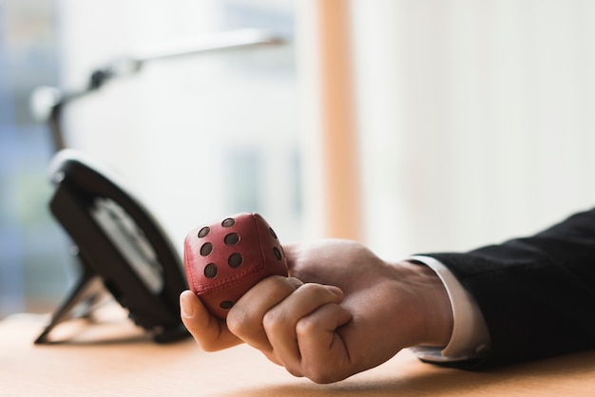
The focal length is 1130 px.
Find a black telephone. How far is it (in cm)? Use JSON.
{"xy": [115, 250], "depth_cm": 100.9}
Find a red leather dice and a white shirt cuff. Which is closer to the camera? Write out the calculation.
Red leather dice: at (231, 259), depth ~ 72.1 cm
White shirt cuff: at (462, 318), depth ~ 80.6 cm
Comparison: 72.1 < 80.6
Closer to the camera: red leather dice
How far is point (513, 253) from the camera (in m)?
0.846
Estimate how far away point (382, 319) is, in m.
0.761
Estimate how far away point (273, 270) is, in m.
0.734
